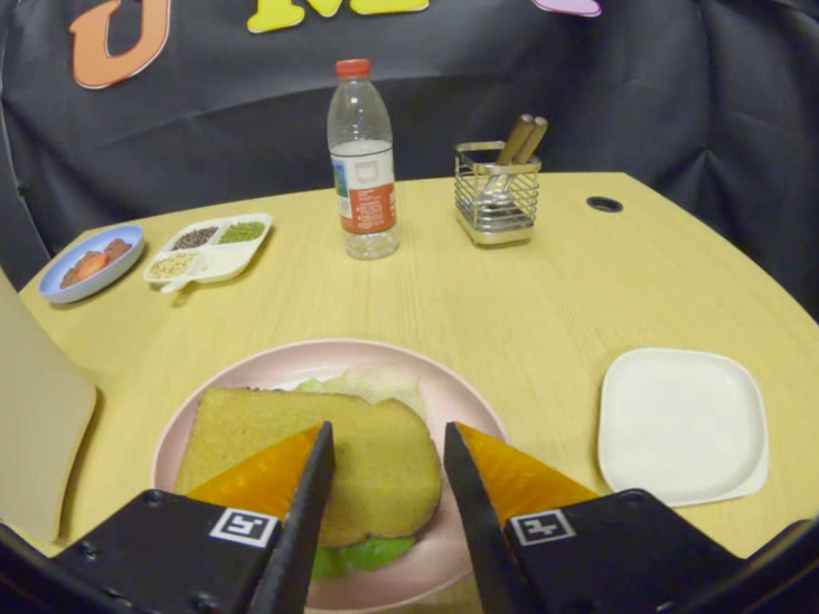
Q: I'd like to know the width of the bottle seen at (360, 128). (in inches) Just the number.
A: 2.3
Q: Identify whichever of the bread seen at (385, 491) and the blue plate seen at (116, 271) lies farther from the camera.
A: blue plate
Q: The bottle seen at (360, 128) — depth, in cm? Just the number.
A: 31.2
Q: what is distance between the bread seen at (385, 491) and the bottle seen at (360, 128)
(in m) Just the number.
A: 0.323
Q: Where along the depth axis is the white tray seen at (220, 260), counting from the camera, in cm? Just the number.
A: 39.9
